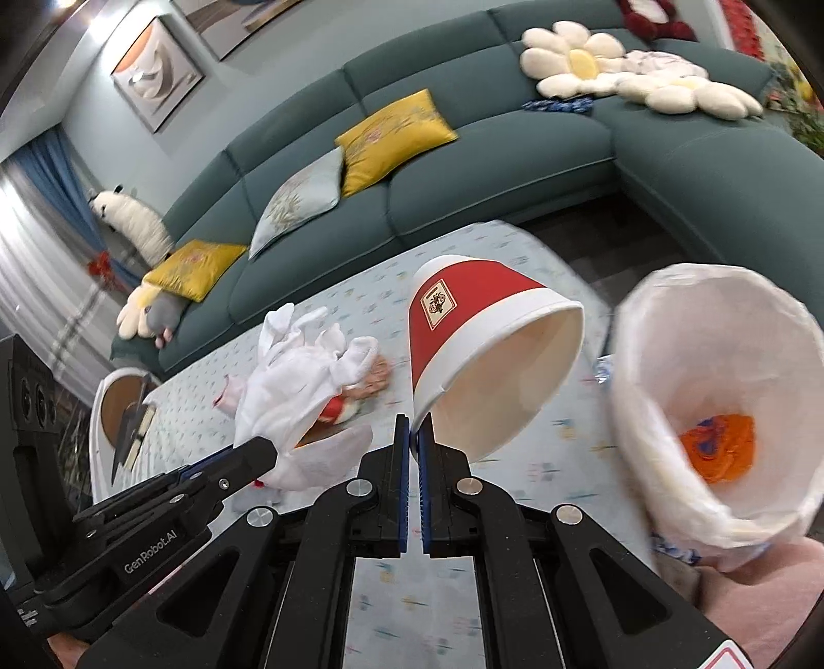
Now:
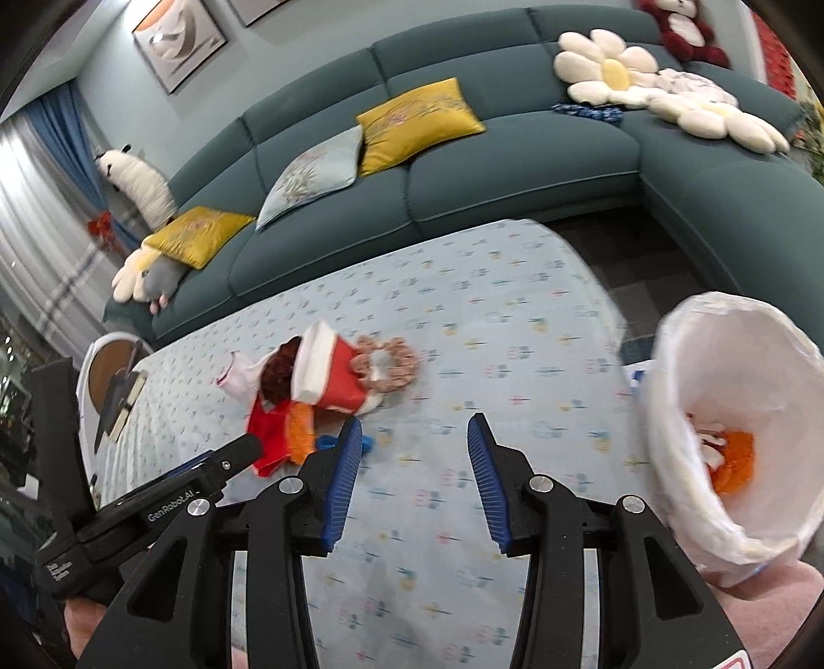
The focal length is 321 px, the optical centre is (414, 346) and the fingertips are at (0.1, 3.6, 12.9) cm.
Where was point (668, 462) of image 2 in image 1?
[634, 444]
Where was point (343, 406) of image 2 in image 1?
[322, 415]
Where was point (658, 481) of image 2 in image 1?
[626, 464]
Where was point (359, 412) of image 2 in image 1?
[338, 421]
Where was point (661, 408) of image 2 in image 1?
[623, 390]
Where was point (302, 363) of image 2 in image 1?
[282, 379]
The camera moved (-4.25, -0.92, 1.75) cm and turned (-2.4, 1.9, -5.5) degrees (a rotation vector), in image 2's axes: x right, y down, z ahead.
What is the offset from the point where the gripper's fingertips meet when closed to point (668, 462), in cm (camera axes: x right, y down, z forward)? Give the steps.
Same point in image 1: (634, 444)
Lens distortion: too large to triangulate
Depth by eye ≈ 15.8 cm
Right of the camera ≈ 17.6 cm
Down from the camera ≈ 8.0 cm
From the fingertips = (right, down, depth) − fingertips = (17.6, 8.0, 15.8) − (0.1, 3.6, 12.9) = (17.5, 4.4, 2.9) cm
Between the fingers? no
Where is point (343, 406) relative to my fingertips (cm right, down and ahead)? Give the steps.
Same point in image 1: (322, 415)
Lens distortion: too large to triangulate
Depth by eye ≈ 29.7 cm
Right of the camera ≈ -6.7 cm
Down from the camera ≈ 5.7 cm
From the fingertips = (right, down, depth) − fingertips = (-6.7, 5.7, 29.7) − (0.1, 3.6, 12.9) = (-6.8, 2.1, 16.8) cm
Between the fingers? no
